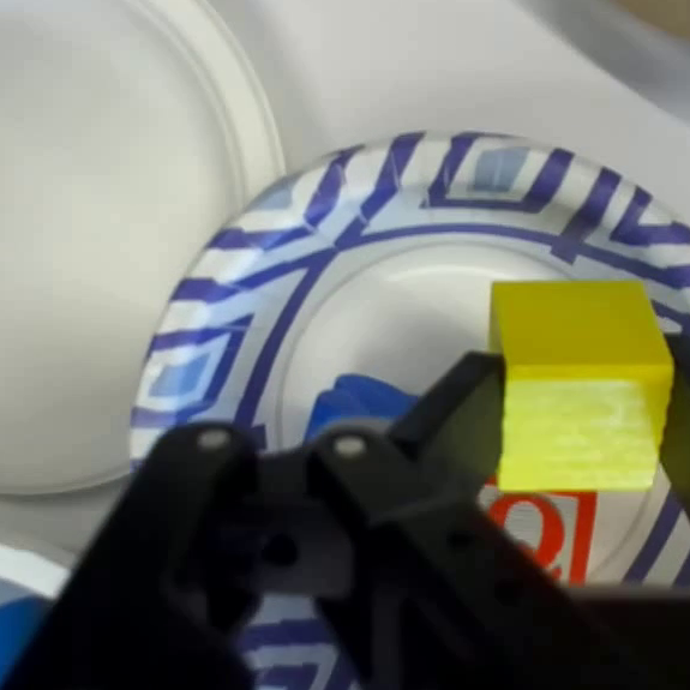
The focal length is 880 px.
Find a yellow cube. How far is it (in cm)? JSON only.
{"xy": [585, 385], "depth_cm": 15.2}
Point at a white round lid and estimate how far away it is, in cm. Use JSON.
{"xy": [3, 184], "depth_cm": 24.2}
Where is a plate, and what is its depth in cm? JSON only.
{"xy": [193, 333], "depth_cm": 20.2}
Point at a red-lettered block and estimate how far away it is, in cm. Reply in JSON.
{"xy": [547, 531], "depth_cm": 9.7}
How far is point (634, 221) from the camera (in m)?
0.187
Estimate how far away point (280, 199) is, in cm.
19.7
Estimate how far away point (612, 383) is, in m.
0.152
